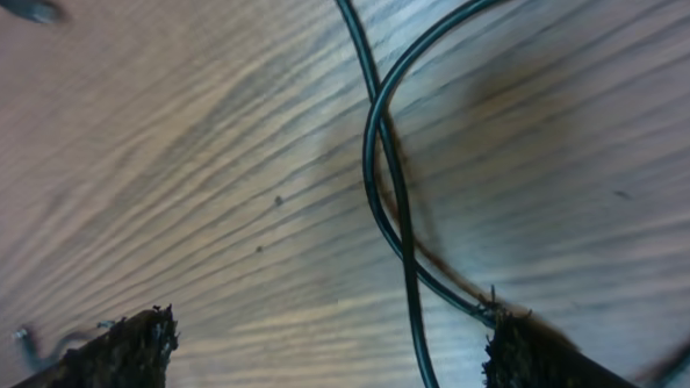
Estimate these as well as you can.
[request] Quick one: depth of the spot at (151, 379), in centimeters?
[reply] 8.1 centimeters
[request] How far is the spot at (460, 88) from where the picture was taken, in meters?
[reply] 0.145 meters
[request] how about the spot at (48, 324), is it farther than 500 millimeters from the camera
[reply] nope
